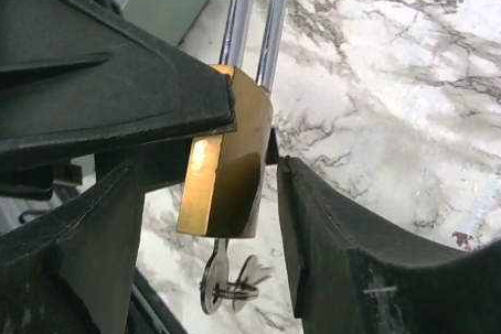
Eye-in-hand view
Q: How far away is the padlock seen at (226, 164) from the hand's fingertips?
[a] 0.09 metres
[b] 0.06 metres
[c] 0.02 metres
[d] 0.04 metres
A: d
Q: How far are the gripper fingertips from the small silvery key seen at (215, 280)?
[a] 0.04 metres
[b] 0.02 metres
A: a
